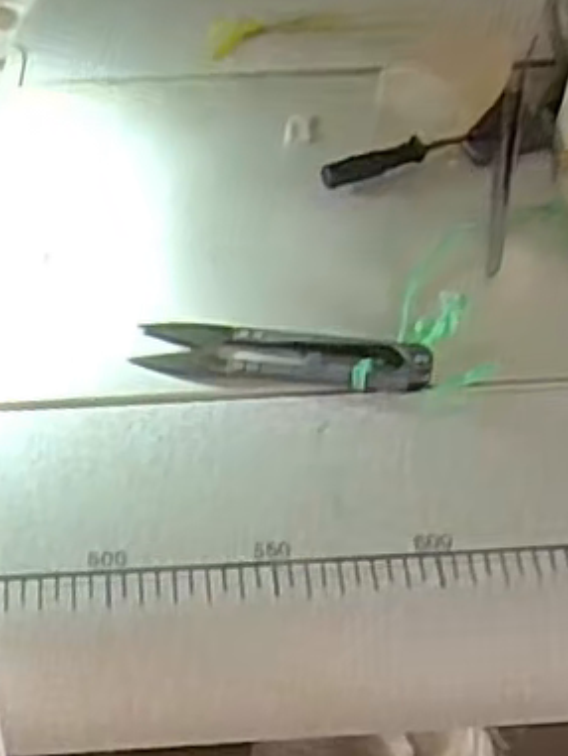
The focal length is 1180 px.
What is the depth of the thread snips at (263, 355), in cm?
40.5
